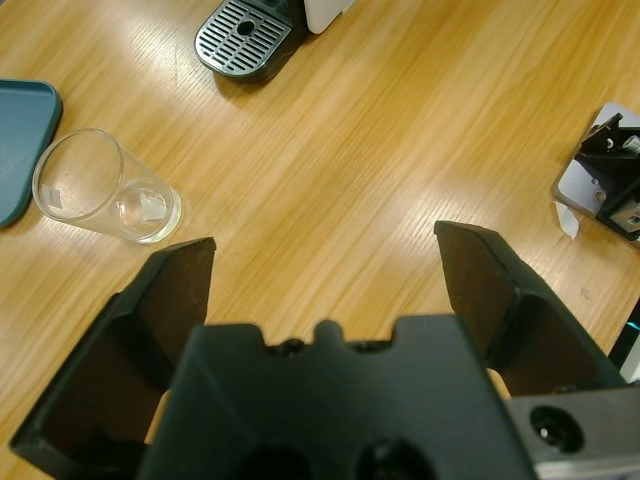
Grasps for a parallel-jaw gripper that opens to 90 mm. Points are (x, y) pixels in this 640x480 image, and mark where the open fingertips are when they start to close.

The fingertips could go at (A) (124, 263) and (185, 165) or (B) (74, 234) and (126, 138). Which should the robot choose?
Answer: B

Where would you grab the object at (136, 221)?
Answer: [[71, 234], [129, 139]]

